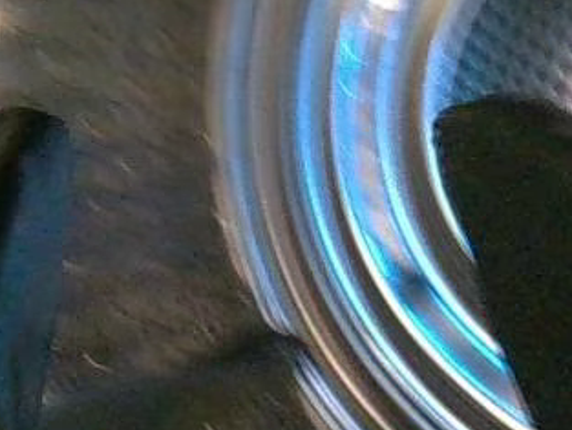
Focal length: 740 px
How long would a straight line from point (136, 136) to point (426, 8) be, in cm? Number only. 21.0
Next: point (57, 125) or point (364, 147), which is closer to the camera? point (57, 125)
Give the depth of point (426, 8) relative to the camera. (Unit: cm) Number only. 49.6
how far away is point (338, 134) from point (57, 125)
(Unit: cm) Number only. 43.4
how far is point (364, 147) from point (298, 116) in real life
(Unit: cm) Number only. 4.9
